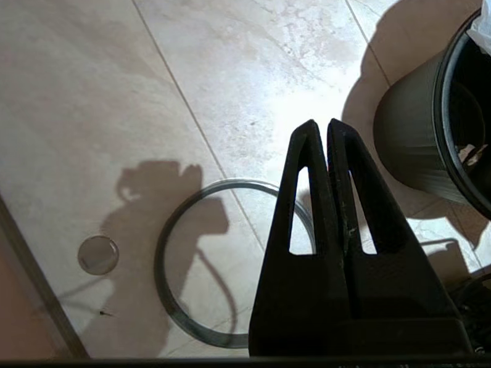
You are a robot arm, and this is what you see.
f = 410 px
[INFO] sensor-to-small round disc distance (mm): 611
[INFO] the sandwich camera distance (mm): no sandwich in this image
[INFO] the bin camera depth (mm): 490
